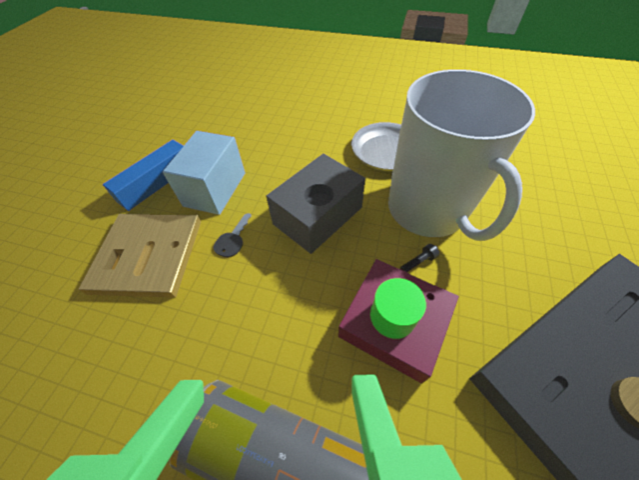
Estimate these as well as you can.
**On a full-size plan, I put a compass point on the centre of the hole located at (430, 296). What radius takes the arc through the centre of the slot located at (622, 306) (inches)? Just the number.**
5.9

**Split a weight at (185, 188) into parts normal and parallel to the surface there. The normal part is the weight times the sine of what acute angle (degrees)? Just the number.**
0

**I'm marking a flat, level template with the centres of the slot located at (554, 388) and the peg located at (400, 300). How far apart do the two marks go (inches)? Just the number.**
4.6

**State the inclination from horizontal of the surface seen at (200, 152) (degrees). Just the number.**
0

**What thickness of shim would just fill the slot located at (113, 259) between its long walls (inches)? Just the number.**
0.4

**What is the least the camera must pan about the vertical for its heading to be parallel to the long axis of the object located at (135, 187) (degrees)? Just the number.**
39

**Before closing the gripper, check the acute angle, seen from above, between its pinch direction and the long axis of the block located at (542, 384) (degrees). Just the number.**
32

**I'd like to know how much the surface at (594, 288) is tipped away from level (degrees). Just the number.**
0

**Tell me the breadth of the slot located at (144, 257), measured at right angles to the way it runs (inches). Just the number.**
0.4

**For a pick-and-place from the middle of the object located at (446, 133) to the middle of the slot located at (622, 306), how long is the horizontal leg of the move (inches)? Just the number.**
6.9

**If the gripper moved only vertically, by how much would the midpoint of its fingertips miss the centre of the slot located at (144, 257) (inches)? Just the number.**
7.8

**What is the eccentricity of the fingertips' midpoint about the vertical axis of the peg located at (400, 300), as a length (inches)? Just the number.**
3.9

